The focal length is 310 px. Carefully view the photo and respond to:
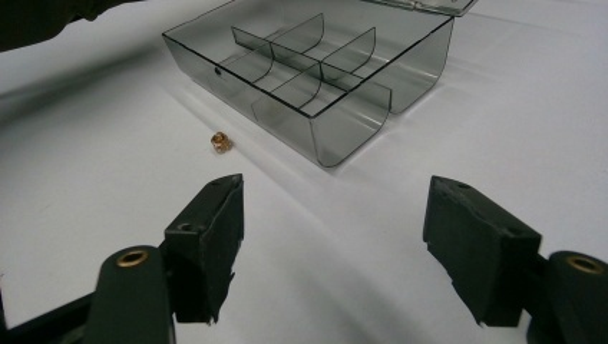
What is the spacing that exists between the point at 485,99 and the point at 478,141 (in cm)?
4.1

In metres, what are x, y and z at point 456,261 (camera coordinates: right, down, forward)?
(0.041, 0.024, 0.083)

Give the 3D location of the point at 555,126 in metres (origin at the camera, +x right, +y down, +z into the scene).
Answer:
(0.144, -0.026, 0.177)

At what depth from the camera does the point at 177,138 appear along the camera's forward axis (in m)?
0.23

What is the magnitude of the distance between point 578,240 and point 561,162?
0.153 feet

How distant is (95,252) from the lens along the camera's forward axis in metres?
0.17

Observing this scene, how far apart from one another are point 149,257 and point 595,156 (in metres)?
0.21

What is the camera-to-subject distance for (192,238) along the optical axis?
2.54 inches

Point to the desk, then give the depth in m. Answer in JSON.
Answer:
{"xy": [92, 178], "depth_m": 0.216}

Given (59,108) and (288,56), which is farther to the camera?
(59,108)

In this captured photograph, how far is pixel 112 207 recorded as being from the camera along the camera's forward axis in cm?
19.4

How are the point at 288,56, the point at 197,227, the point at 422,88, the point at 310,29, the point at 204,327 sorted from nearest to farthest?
1. the point at 197,227
2. the point at 204,327
3. the point at 422,88
4. the point at 288,56
5. the point at 310,29

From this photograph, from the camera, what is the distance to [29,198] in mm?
214

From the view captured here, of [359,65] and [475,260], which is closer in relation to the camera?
[475,260]

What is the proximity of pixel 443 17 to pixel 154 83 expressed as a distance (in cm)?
25.0

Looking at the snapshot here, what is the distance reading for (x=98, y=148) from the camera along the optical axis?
239 mm

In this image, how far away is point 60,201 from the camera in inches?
8.11

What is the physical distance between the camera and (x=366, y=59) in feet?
0.82
